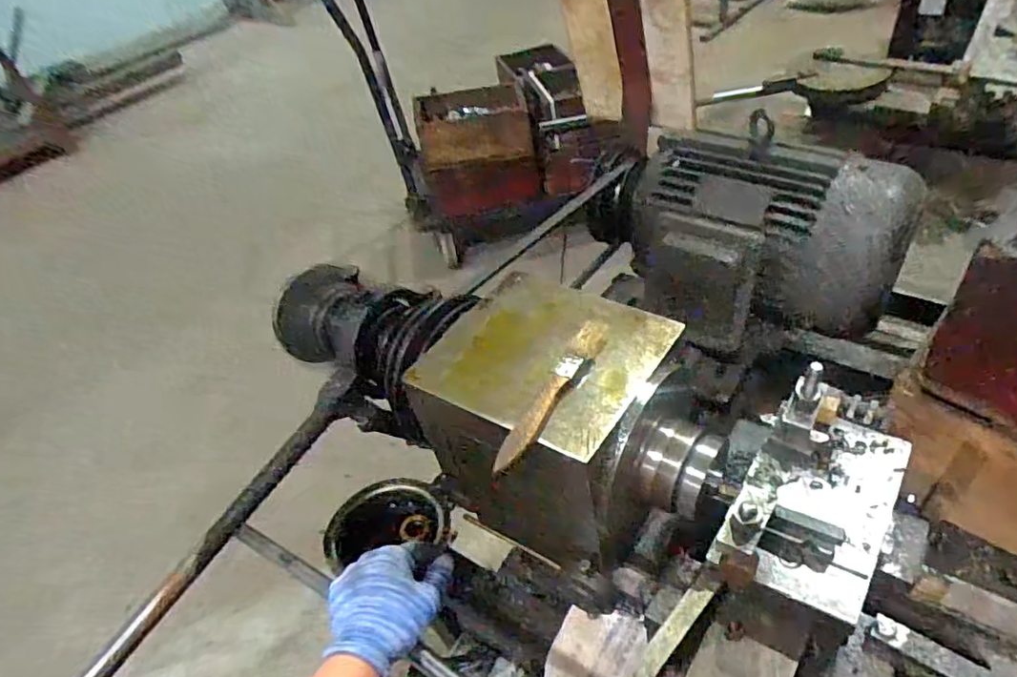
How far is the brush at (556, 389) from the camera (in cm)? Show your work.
Edges: (597, 323), (496, 475)
True size across the line of sight ≈ 13.2 cm
Apparent size = √((597 − 496)² + (475 − 323)²) = 182 px
Focal length ≈ 590 px
Depth = focal length × true size / apparent size = 590 × 13.2 / 182 = 42.8 cm
